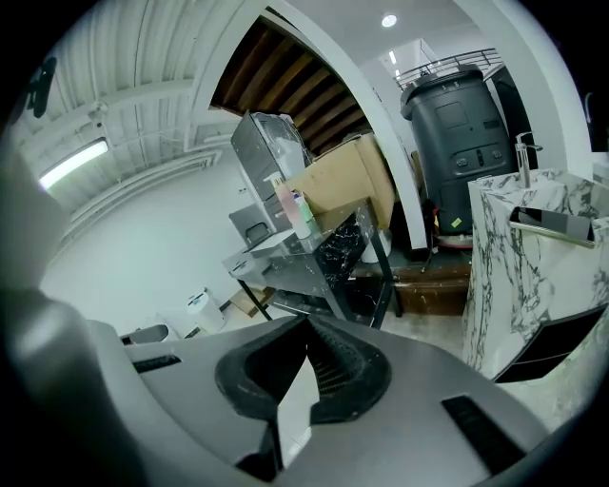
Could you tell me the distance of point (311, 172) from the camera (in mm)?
709

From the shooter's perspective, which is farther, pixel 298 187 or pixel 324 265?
pixel 298 187

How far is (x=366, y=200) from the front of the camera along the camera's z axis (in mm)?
597

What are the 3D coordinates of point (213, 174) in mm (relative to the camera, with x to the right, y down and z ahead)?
(-1885, -1427, 2431)

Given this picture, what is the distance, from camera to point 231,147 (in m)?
2.636

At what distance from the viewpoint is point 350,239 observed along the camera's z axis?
1.456ft

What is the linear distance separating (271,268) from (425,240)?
35.40 inches

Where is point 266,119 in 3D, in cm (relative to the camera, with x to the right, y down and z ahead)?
(-38.8, -122.1, 110.3)

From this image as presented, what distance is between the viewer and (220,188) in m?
2.517

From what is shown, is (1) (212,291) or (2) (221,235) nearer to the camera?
(1) (212,291)

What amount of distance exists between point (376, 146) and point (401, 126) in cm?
122.8

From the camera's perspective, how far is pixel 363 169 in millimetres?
566

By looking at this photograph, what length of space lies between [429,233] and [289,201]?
3.258 ft

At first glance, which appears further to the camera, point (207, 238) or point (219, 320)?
point (207, 238)

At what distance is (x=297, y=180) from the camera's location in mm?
794

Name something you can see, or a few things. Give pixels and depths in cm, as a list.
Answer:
- bottle [284, 203]: 44.1 cm

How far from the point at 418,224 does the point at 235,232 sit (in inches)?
112.01

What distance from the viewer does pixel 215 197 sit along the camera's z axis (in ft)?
8.016
